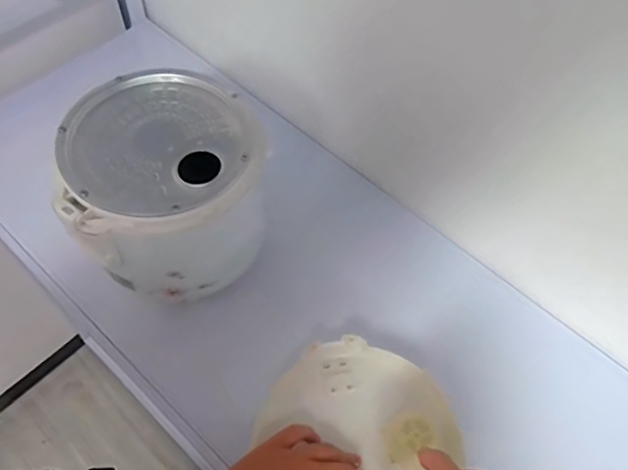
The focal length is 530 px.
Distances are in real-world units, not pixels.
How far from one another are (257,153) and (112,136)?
151 mm

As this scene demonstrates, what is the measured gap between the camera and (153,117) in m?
0.560

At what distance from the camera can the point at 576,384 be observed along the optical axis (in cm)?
69.9

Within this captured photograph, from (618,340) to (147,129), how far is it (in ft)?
2.104

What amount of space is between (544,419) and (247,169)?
0.508 metres

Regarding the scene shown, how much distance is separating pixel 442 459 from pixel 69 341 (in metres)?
1.491

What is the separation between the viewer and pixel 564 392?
69.6 cm

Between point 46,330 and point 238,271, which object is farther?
point 46,330

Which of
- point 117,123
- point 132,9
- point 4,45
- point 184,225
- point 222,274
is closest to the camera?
point 184,225

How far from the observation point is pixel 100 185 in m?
0.504

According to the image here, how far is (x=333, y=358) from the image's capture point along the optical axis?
0.585 meters

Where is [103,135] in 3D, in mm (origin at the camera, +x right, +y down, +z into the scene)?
(-215, -102, 539)

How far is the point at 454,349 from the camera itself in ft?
2.381

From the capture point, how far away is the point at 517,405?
2.313ft

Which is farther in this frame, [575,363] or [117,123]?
[575,363]

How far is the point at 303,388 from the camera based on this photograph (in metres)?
0.570

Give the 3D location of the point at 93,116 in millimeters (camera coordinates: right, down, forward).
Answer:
(-232, -125, 554)

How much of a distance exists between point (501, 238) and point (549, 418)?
25.5cm

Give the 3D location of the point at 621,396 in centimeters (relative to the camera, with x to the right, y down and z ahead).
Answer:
(39.6, 20.8, 68.0)

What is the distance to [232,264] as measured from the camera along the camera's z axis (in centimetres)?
61.5

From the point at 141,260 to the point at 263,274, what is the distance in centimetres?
15.3

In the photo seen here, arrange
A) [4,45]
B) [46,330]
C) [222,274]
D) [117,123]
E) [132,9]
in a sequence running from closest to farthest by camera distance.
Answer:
[117,123]
[222,274]
[4,45]
[132,9]
[46,330]

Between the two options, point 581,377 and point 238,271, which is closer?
point 238,271
